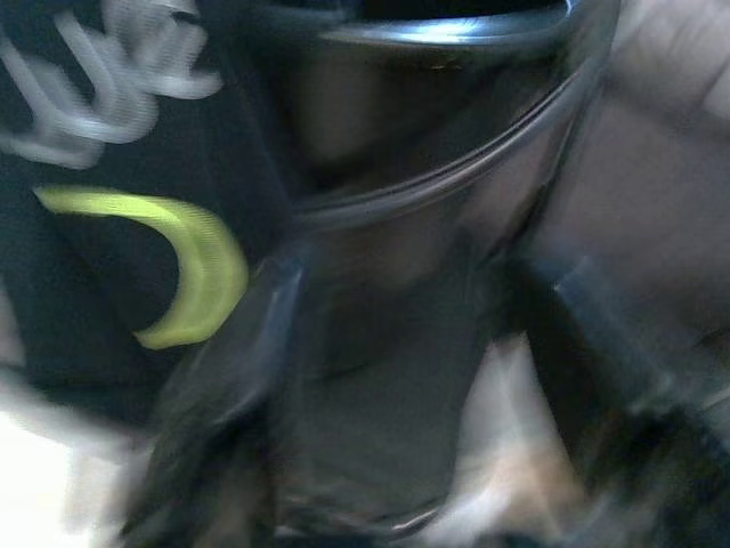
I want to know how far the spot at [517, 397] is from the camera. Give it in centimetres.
It's 10.3 centimetres away.
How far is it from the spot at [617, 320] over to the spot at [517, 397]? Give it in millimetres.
About 44 millimetres.
